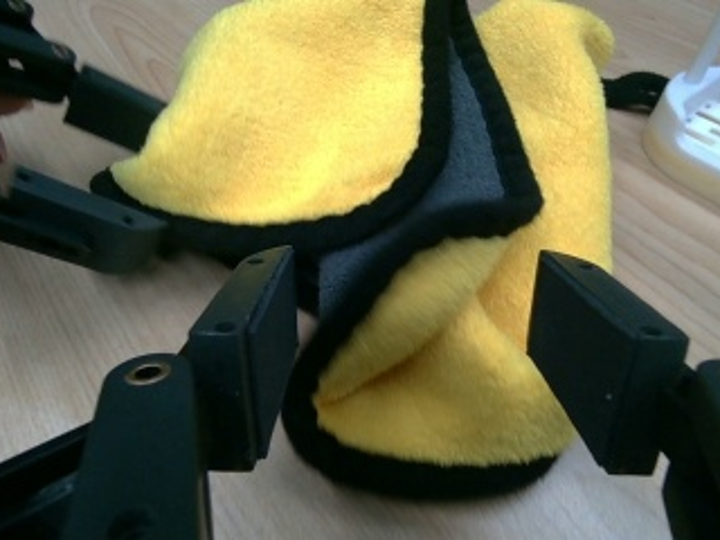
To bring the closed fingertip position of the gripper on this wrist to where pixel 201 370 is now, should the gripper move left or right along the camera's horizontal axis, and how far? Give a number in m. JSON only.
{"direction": "left", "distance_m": 0.035}

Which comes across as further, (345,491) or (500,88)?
(500,88)

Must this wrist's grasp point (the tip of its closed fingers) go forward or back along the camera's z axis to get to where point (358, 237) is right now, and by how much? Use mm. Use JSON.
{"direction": "forward", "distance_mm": 24}

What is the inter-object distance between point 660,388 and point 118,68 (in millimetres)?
292

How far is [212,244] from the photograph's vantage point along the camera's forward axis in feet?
0.492

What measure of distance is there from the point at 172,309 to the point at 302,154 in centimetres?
6.8

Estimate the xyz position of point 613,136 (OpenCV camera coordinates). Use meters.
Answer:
(0.122, -0.065, 0.231)

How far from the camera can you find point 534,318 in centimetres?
9.8

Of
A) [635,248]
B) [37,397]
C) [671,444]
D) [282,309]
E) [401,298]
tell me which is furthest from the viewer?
[635,248]

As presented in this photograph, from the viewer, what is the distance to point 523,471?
0.411 feet

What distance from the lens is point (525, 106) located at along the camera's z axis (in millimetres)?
170

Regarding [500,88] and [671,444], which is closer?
[671,444]

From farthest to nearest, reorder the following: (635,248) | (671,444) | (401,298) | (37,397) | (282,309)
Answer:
1. (635,248)
2. (37,397)
3. (401,298)
4. (282,309)
5. (671,444)

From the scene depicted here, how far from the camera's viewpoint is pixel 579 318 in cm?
8.3

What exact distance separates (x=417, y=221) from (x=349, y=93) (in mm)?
66

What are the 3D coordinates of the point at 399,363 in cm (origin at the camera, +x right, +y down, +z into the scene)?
(1.0, 2.4, 12.8)

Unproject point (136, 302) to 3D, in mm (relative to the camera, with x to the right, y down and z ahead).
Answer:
(-76, 11, 168)

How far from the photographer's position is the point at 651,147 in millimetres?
217

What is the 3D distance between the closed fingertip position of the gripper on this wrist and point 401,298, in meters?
0.006

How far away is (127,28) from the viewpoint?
0.971 feet

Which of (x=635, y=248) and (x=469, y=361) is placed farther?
(x=635, y=248)

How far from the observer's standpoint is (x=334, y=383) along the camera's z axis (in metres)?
0.123

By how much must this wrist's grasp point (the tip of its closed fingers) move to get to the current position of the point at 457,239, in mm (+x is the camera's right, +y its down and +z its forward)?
(12, -14, 10)

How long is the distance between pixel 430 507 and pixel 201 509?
0.092 meters

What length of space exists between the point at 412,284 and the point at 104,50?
25.7 cm

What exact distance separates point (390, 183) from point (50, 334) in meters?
0.119

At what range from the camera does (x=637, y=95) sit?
0.246 meters
